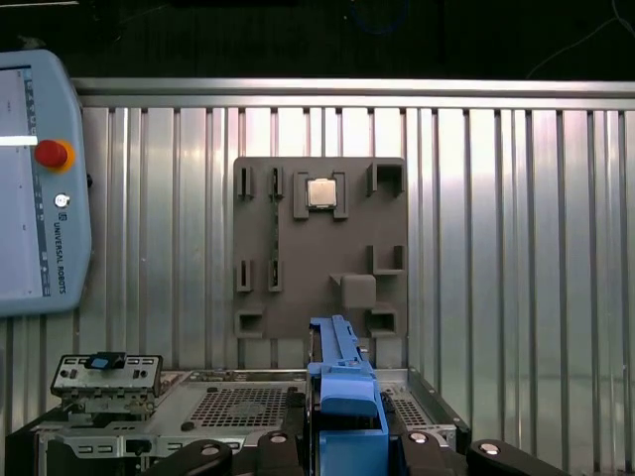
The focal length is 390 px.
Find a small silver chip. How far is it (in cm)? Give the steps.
Pixel: (319, 193)
Edge pixels: (321, 178), (321, 208)
Span in the image = 208 - 178 = 30 px
Physical span ≈ 3.5 cm
Distance from the camera = focal length · physical span / span in the image = 390 · 3.5 / 30 = 45.5 cm
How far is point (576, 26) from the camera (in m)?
1.316
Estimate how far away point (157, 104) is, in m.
0.476
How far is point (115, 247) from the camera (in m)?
0.469
